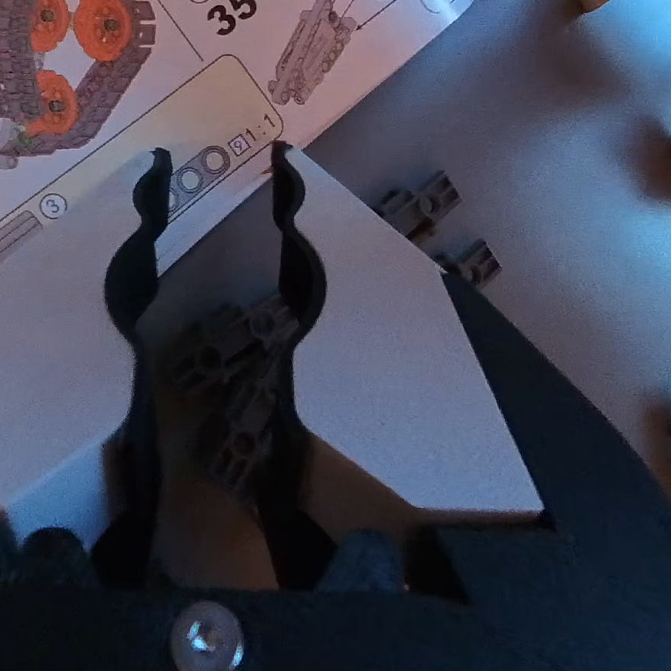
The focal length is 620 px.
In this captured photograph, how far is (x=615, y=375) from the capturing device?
0.226m

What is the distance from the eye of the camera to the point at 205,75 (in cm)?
13.9

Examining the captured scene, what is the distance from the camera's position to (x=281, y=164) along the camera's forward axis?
4.75 inches

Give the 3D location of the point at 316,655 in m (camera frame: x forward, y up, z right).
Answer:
(0.056, -0.024, -0.003)

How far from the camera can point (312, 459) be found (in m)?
0.075

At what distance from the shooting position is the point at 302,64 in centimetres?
14.5

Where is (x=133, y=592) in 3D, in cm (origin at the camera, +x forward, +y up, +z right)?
(5.7, -2.1, -1.8)

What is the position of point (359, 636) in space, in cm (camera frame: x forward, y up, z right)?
(5.7, -2.3, 0.1)

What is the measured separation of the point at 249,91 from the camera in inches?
5.61

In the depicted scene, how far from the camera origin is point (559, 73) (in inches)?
8.12

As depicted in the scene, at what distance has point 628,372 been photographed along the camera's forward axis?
8.97 inches

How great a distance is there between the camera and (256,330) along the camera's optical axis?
157mm
